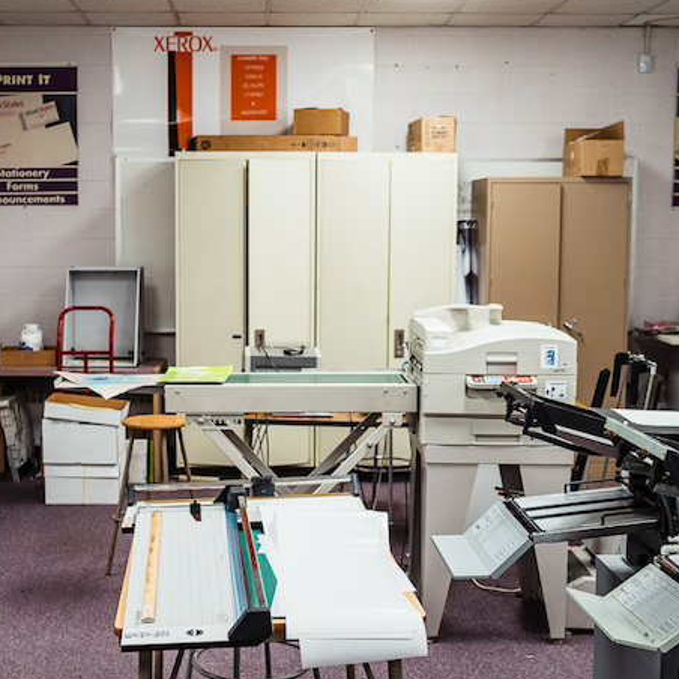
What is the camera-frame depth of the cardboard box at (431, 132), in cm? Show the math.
Edge pixels: (407, 134), (456, 134)
True span across the line of sight ≈ 29.3 cm
Span in the image = 456 − 407 = 49 px
Focal length ≈ 990 px
Depth = focal length × true span ÷ span in the image = 990 × 29.3 ÷ 49 = 592.0 cm
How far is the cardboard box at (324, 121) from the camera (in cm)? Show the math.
Edge pixels: (292, 121), (349, 122)
True span across the line of sight ≈ 34.2 cm
Span in the image = √((349 − 292)² + (122 − 121)²) = 57 px
Depth = focal length × true span ÷ span in the image = 990 × 34.2 ÷ 57 = 594.0 cm
